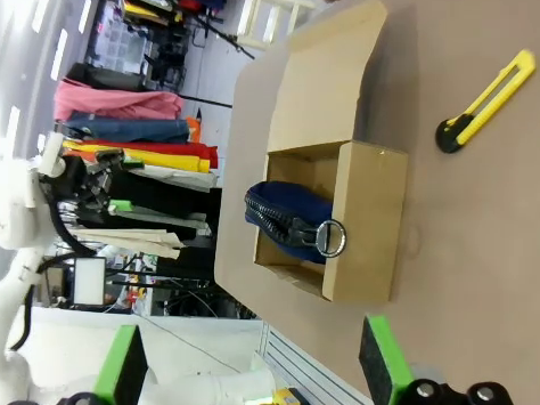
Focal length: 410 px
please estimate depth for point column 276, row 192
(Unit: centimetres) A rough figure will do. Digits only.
57
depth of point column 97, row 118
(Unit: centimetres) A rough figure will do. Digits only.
200
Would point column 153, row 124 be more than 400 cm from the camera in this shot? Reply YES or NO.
NO.
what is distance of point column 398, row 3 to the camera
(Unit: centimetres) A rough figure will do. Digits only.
51
